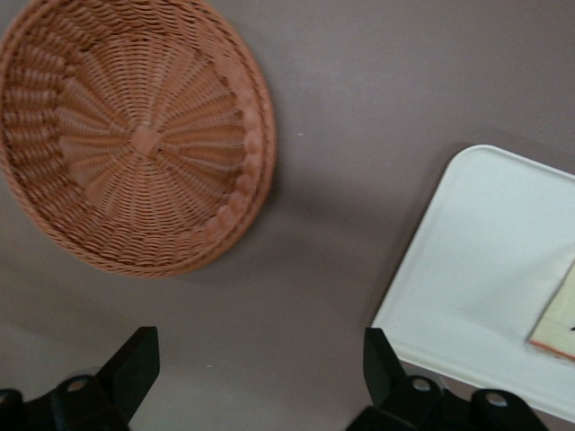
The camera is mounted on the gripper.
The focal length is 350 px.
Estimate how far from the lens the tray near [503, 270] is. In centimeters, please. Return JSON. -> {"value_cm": 38.7}
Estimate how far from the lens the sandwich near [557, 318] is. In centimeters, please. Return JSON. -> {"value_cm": 39.4}
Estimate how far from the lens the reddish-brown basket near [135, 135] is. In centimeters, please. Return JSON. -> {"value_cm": 38.0}
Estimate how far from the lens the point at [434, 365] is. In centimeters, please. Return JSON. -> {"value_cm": 42.7}
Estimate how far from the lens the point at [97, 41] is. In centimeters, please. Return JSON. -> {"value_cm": 35.8}
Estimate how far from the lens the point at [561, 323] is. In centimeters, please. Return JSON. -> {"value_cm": 39.5}
